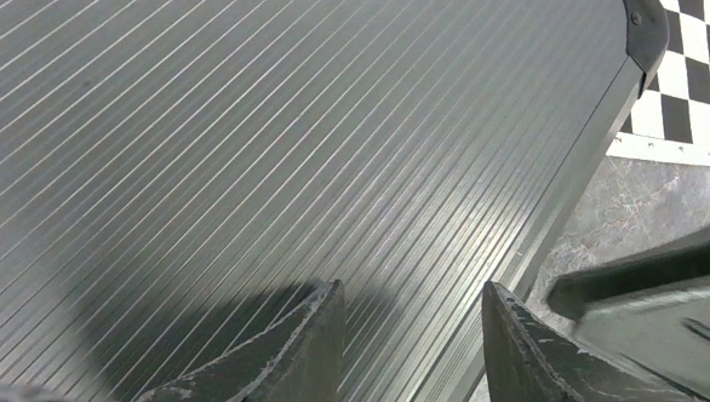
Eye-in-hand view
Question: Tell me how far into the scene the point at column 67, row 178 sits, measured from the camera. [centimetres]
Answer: 13.1 cm

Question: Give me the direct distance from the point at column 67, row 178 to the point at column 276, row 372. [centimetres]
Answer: 7.8 cm

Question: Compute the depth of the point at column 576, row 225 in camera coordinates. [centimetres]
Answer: 32.7 cm

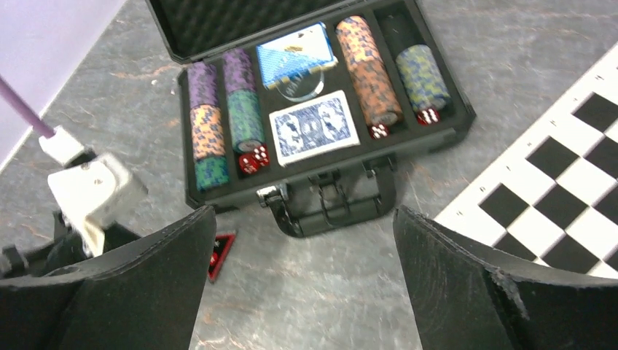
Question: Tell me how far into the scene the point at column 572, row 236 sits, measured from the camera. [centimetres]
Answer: 30.8 cm

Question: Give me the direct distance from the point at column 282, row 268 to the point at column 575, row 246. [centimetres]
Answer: 30.0 cm

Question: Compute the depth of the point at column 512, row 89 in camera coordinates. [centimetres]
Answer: 37.0 cm

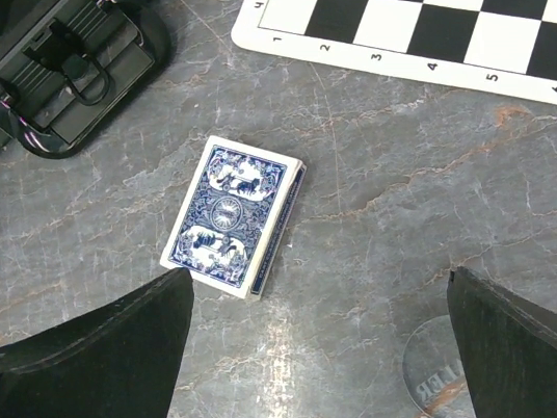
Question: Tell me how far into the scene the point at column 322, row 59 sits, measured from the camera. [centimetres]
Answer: 30.5 cm

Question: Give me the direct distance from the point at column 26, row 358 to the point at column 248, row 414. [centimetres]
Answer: 21.2 cm

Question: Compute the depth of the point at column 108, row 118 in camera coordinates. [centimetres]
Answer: 36.0 cm

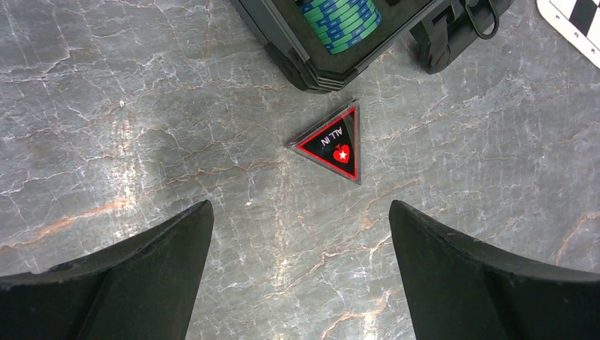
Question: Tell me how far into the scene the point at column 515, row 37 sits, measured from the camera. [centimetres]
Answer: 30.3 cm

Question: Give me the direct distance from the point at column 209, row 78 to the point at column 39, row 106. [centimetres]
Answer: 9.8 cm

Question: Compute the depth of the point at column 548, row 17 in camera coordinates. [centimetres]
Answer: 31.5 cm

